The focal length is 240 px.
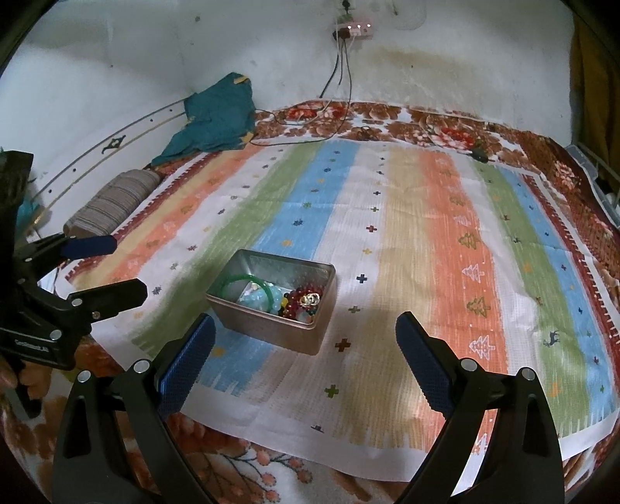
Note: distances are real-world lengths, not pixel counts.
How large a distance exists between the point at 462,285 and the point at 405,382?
0.598ft

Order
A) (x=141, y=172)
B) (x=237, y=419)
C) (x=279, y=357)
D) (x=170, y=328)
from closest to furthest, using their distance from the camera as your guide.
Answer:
(x=237, y=419), (x=279, y=357), (x=170, y=328), (x=141, y=172)

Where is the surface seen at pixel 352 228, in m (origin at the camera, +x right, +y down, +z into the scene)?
(0.078, -0.045, 0.427)

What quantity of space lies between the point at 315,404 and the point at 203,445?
0.125 metres

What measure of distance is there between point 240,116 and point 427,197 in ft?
2.890

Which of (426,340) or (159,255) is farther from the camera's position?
(159,255)

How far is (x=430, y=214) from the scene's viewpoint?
16.95 inches

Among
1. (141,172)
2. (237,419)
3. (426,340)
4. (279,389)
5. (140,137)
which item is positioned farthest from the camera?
(140,137)

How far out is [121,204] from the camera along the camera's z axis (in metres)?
0.590

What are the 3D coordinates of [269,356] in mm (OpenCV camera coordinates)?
(-48, 125, 267)

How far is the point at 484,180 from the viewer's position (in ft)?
1.710

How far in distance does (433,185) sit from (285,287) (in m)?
0.429

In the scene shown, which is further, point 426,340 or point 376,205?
point 376,205

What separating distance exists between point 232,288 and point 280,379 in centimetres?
14.5

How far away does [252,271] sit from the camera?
347 millimetres

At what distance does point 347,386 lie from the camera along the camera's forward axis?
0.743 feet

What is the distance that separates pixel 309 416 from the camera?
195 mm

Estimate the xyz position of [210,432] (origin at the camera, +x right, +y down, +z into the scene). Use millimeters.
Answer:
(-97, 174, 169)

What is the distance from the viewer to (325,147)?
2.389ft

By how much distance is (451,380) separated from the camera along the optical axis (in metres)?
0.063

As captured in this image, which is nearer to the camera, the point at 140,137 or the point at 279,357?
the point at 279,357

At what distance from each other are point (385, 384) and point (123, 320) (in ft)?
1.347

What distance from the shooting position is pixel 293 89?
95.8 cm
